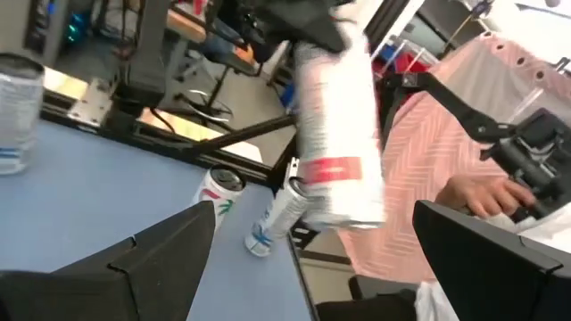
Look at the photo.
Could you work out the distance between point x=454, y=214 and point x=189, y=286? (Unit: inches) Around 3.3 in, point to point.
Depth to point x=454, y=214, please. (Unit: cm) About 9.0 cm.
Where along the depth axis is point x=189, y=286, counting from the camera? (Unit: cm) 8.6 cm from the camera.
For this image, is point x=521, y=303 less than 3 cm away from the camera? No
